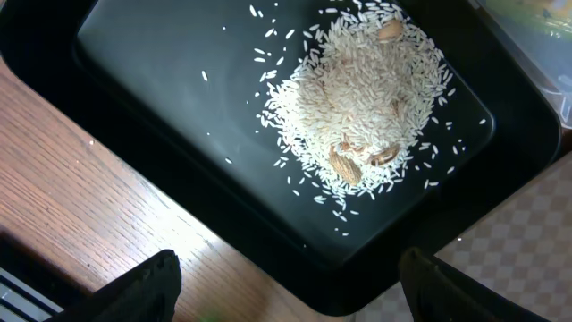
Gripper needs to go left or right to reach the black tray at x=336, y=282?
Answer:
Right, that's it.
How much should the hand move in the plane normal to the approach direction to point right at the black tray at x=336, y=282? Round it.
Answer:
It's 0.04 m to the right and 0.11 m down in the gripper's frame.
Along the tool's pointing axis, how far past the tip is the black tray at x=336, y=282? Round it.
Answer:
Roughly 0.09 m.
